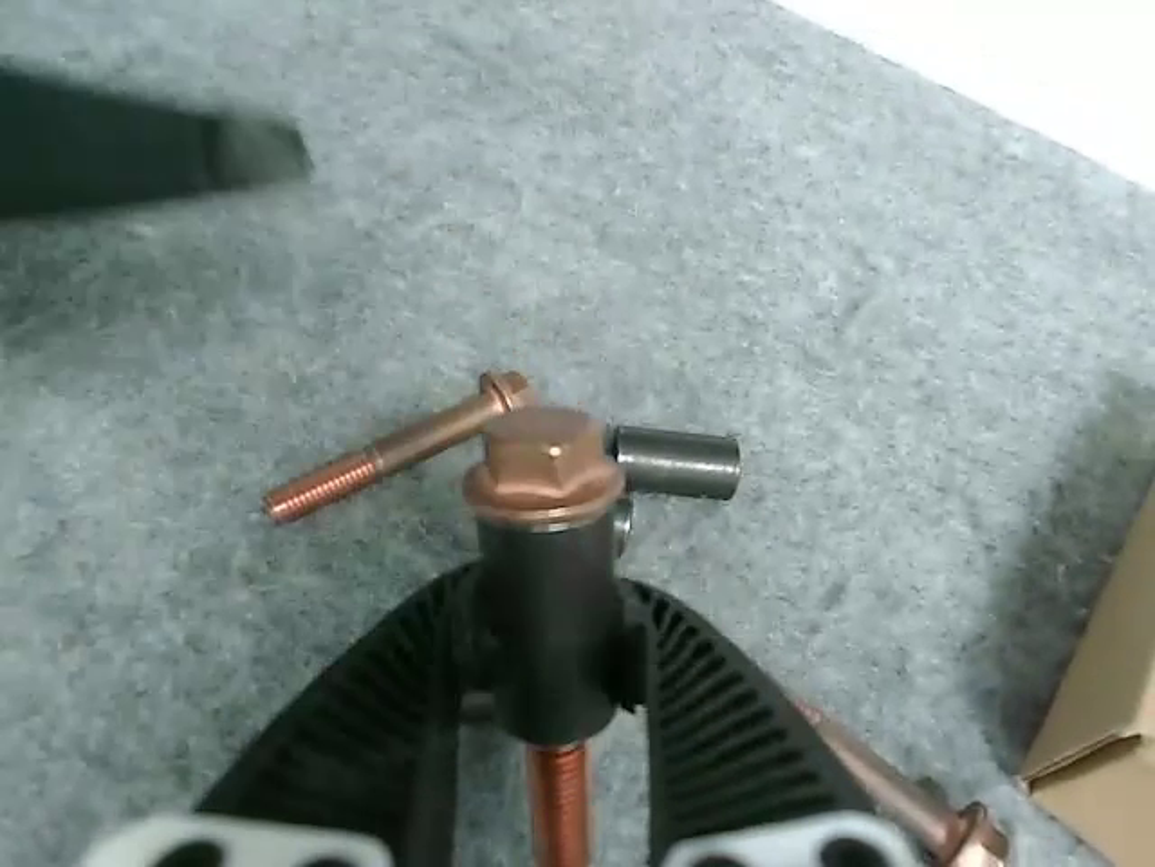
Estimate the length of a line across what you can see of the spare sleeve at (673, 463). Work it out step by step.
Actual span ≈ 1.7 cm
Opposite edges: (671, 496), (676, 433)
Span in the image = √((676 - 671)² + (496 - 433)²) = 63 px
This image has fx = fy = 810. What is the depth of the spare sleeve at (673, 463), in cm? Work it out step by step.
Depth = focal length · actual span / span in the image = 810 · 1.7 / 63 = 21.9 cm
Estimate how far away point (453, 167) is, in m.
0.295
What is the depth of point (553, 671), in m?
0.111
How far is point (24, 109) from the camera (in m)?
0.123
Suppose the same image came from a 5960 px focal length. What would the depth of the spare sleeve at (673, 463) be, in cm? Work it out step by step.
Depth = focal length · actual span / span in the image = 5960 · 1.7 / 63 = 160.8 cm
